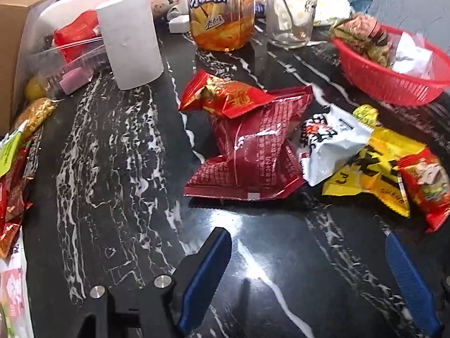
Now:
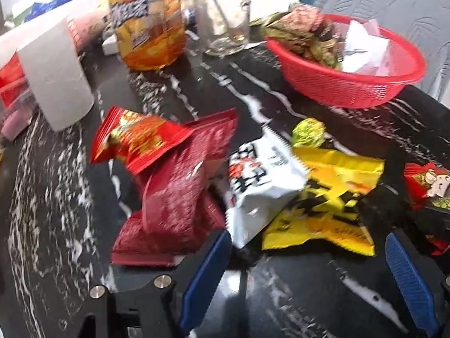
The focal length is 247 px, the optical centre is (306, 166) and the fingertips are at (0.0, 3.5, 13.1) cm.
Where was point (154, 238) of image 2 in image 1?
[237, 171]
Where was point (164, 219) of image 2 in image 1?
[252, 154]
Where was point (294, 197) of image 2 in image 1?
[356, 154]
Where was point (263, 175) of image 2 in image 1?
[335, 134]
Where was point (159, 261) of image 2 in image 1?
[234, 196]
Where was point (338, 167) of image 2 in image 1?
[389, 143]
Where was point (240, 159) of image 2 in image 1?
[314, 123]
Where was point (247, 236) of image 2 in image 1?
[316, 178]
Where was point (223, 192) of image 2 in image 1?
[295, 149]
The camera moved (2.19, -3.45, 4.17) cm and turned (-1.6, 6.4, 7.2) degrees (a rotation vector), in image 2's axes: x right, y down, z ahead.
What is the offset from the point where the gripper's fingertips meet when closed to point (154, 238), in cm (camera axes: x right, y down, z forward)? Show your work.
Match in image 1: (237, 171)
Lens distortion: too large to triangulate
Depth ~ 11.5 cm
Right of the camera ~ -8.5 cm
Down from the camera ~ 4.0 cm
From the fingertips = (right, down, depth) - fingertips = (-8.5, 4.0, 11.5) - (0.0, 3.5, 13.1) = (-8.5, 0.5, -1.6) cm
If I closed now, would that point be between the fingertips? no
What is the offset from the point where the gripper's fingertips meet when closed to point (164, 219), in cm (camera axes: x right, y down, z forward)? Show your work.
Match in image 1: (252, 154)
Lens distortion: too large to triangulate
Depth ~ 11.5 cm
Right of the camera ~ -7.6 cm
Down from the camera ~ 2.8 cm
From the fingertips = (right, down, depth) - fingertips = (-7.6, 2.8, 11.5) - (0.0, 3.5, 13.1) = (-7.6, -0.7, -1.6) cm
If I closed now, would that point be between the fingertips? no
